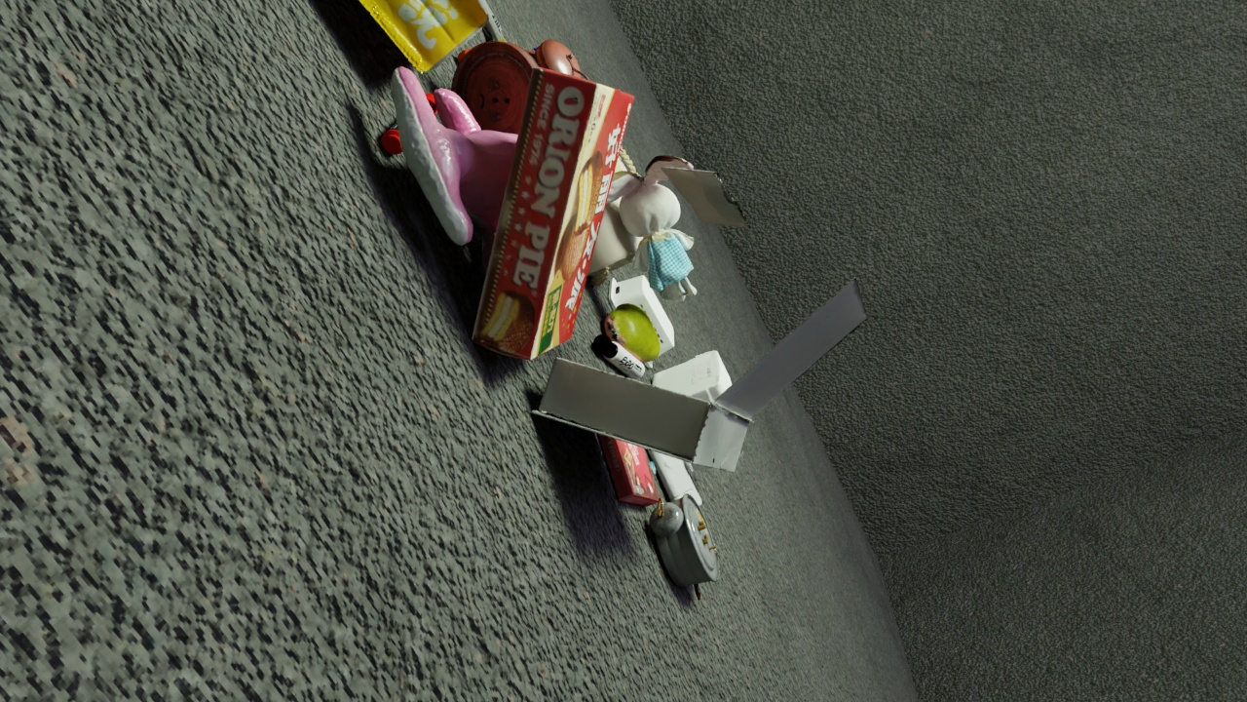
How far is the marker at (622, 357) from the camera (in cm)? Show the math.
Opposite edges: (594, 339), (644, 376)
Actual size parallel to the image plane: about 8.0 cm
Size in the image = sqrt((644 - 594)^2 + (376 - 339)^2) = 62 px
Focal length: about 890 px
Distance = focal length * actual size / size in the image = 890 * 8.0 / 62 = 114.8 cm
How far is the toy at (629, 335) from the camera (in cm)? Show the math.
Opposite edges: (607, 313), (660, 352)
Actual size parallel to the image plane: about 8.8 cm
Size in the image = sqrt((660 - 607)^2 + (352 - 313)^2) = 66 px
Distance = focal length * actual size / size in the image = 890 * 8.8 / 66 = 118.7 cm
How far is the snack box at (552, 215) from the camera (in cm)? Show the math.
Opposite edges: (584, 78), (512, 357)
Actual size parallel to the image plane: about 25.1 cm
Size in the image = sqrt((584 - 512)^2 + (357 - 78)^2) = 288 px
Distance = focal length * actual size / size in the image = 890 * 25.1 / 288 = 77.6 cm
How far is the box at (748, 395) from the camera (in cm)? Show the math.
Opposite edges: (537, 405), (864, 317)
Actual size parallel to the image plane: about 31.8 cm
Size in the image = sqrt((864 - 537)^2 + (405 - 317)^2) = 339 px
Distance = focal length * actual size / size in the image = 890 * 31.8 / 339 = 83.5 cm
